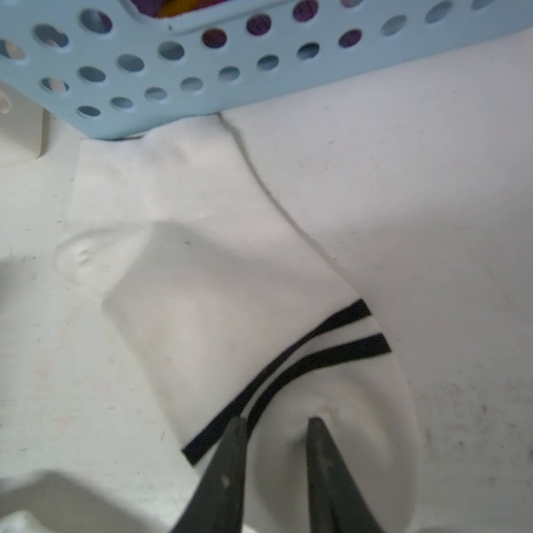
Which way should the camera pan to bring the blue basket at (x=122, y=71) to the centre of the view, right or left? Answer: left
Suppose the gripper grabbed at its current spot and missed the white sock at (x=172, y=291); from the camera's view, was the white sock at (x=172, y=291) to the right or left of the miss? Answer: left
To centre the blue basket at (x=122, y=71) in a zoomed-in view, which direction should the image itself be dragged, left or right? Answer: right
